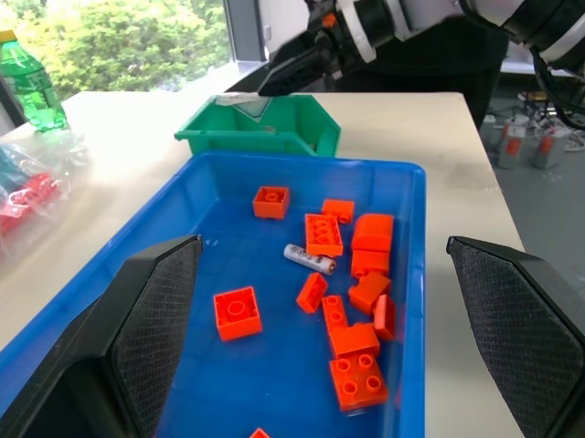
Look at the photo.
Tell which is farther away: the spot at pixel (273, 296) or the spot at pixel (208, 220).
spot at pixel (208, 220)
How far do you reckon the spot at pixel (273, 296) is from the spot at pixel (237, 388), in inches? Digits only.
3.1
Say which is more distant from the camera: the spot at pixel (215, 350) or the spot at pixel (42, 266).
spot at pixel (42, 266)
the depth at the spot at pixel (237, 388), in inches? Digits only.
9.3
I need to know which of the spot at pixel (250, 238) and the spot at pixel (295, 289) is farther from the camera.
spot at pixel (250, 238)
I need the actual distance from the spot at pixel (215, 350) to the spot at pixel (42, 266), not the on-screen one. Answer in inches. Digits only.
8.8
